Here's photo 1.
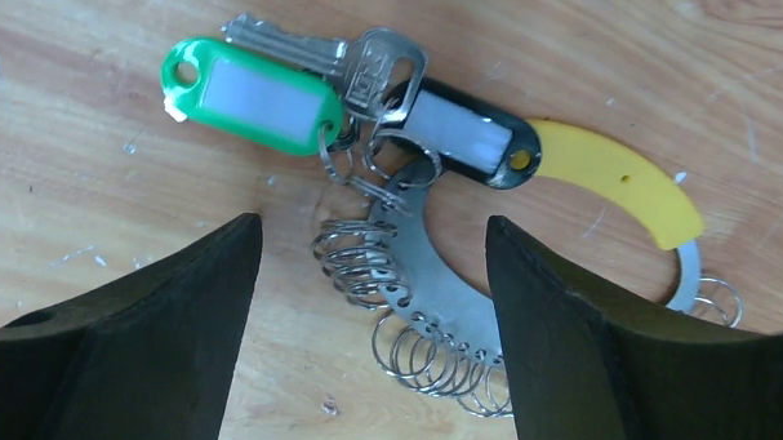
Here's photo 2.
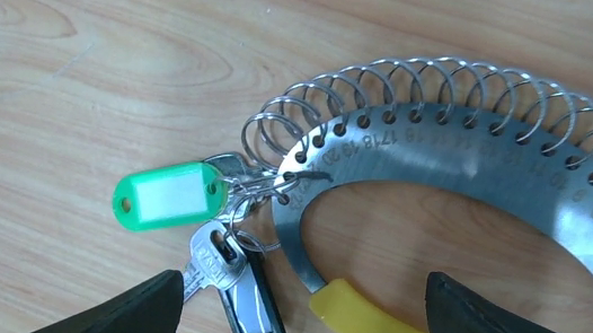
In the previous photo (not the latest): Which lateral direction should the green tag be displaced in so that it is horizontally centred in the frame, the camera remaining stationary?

right

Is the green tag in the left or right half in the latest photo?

left

